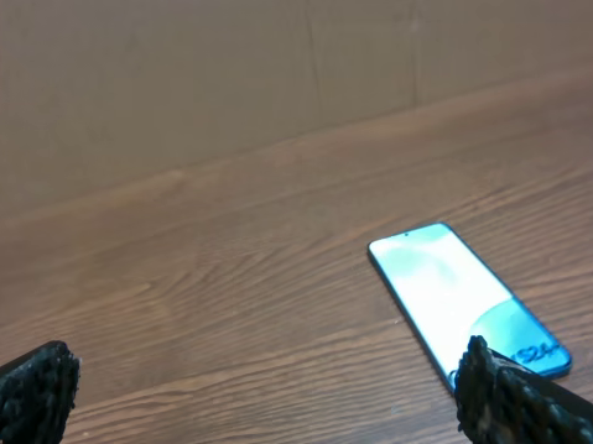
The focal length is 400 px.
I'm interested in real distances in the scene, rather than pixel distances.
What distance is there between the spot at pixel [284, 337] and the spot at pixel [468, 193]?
24.3 cm

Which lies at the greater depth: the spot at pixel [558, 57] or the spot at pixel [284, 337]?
the spot at pixel [558, 57]

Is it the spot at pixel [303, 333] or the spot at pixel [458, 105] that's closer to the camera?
the spot at pixel [303, 333]

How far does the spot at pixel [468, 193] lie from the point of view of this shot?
41.7 cm

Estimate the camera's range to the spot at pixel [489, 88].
62.6 cm

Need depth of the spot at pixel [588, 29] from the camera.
62.5 cm

